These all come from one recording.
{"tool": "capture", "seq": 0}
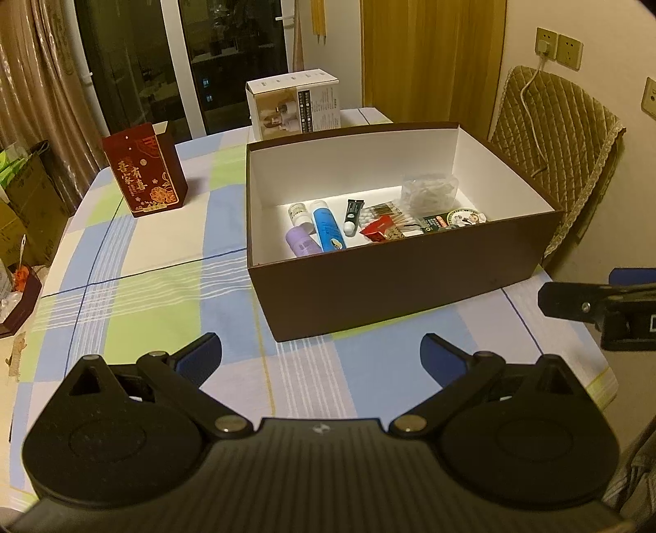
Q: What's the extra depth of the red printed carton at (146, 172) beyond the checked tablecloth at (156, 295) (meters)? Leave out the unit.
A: 0.067
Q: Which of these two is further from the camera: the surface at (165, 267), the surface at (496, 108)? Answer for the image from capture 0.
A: surface at (496, 108)
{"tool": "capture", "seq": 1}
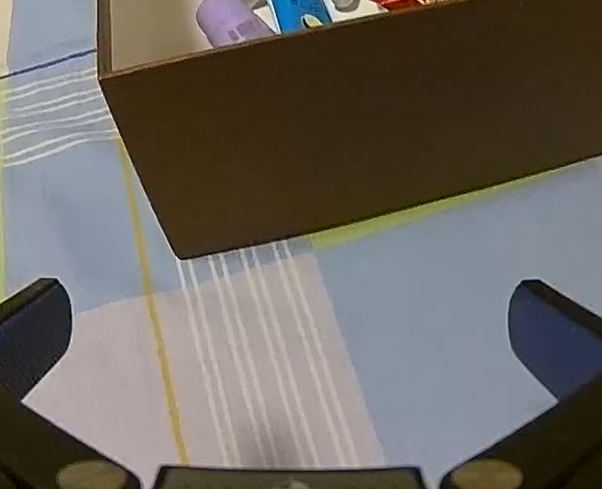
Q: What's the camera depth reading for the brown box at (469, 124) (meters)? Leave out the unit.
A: 0.265
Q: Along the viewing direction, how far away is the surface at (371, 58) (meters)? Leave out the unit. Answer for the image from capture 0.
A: 0.674
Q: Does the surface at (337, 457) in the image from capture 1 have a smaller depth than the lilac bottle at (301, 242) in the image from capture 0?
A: Yep
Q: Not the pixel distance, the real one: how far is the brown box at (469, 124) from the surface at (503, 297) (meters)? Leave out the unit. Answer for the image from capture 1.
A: 0.077
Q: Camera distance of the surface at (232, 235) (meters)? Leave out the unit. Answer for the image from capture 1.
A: 0.295
